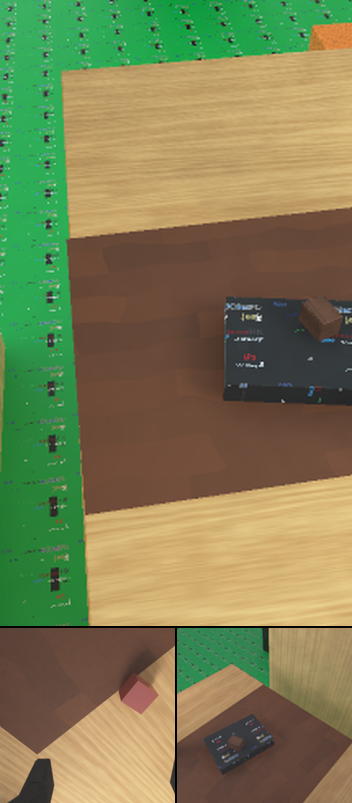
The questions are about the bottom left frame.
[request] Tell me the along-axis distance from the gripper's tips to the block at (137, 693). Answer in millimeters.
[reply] Roughly 95mm
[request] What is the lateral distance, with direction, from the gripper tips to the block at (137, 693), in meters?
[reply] Right: 0.033m
